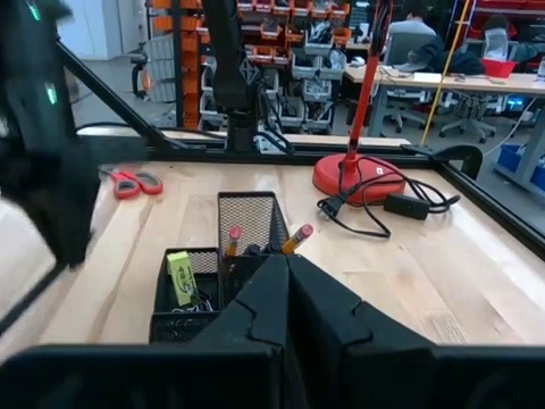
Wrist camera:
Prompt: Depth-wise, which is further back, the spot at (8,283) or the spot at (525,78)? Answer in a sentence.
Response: The spot at (525,78) is deeper.

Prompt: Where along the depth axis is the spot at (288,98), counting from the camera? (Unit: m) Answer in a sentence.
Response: The camera is 2.20 m from the spot at (288,98).

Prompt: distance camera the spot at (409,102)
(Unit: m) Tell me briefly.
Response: Around 3.71 m.

